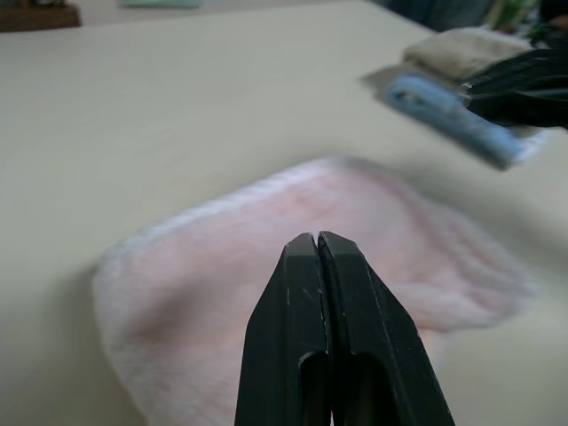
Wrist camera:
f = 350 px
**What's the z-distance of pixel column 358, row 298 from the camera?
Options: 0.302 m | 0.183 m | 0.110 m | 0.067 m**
0.067 m

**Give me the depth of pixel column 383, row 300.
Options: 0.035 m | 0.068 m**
0.068 m

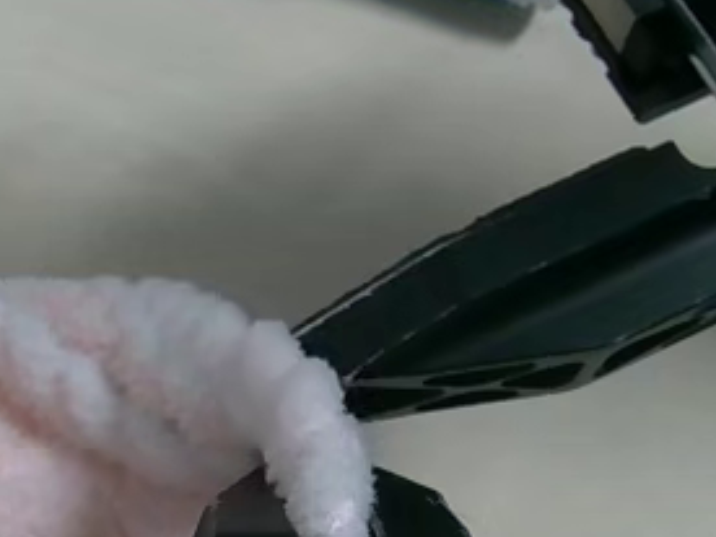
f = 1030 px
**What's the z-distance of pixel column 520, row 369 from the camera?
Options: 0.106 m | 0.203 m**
0.106 m

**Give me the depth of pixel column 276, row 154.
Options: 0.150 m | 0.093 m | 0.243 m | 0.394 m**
0.243 m

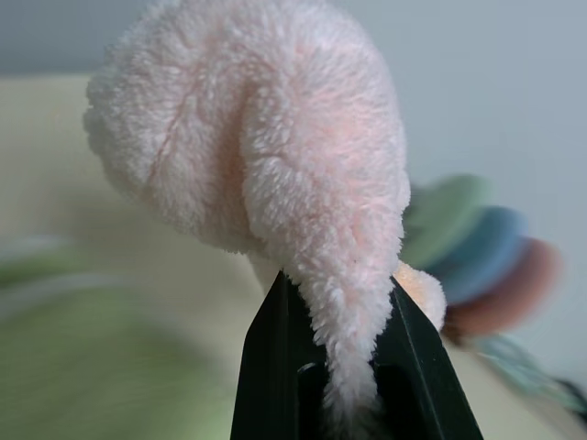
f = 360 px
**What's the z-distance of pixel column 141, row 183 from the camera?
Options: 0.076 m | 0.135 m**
0.076 m

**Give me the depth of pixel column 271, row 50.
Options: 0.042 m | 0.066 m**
0.066 m

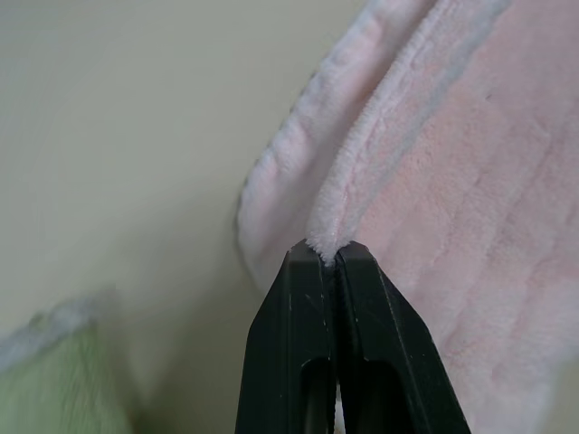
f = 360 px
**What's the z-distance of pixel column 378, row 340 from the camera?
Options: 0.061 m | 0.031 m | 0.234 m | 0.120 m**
0.061 m

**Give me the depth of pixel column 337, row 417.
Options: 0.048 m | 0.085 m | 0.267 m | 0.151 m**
0.085 m

